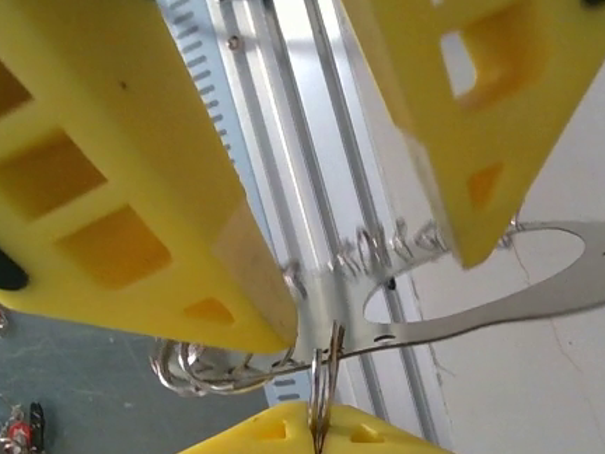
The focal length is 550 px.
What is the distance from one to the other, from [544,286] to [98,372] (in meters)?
0.360

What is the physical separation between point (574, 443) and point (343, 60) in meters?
0.276

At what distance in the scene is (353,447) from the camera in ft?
0.243

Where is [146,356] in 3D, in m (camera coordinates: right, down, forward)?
(-0.126, 0.105, 0.446)

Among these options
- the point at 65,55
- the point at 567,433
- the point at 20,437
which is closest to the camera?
the point at 65,55

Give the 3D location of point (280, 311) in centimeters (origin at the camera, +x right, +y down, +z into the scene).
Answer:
(-0.3, 1.3, 8.2)

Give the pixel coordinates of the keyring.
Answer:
[570,279]

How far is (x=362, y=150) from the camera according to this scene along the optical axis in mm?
357

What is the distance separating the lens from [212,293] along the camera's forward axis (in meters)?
0.069

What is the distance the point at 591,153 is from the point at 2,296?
1.026ft

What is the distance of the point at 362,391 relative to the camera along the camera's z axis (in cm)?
37.4

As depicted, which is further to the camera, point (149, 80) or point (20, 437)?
point (20, 437)

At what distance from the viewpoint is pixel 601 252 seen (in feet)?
1.002

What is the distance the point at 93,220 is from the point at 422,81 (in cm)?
3.9

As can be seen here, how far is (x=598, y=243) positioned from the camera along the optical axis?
0.306 metres

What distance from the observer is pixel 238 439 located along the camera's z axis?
77 mm

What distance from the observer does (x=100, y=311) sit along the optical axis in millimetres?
68

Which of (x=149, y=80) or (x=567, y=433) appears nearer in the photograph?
(x=149, y=80)
